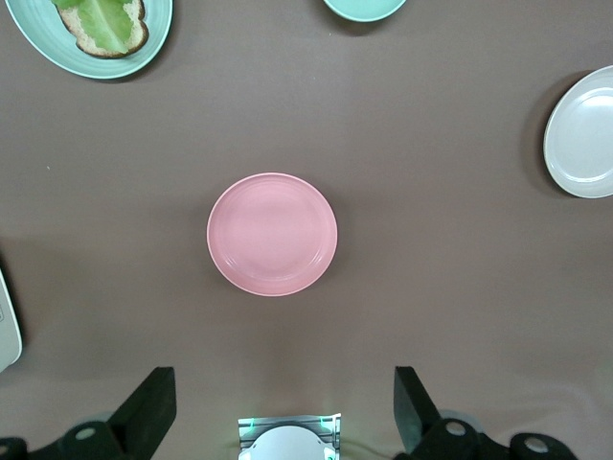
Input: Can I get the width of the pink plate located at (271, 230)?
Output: 197 millimetres
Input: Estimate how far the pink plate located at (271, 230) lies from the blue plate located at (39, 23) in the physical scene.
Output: 405 millimetres
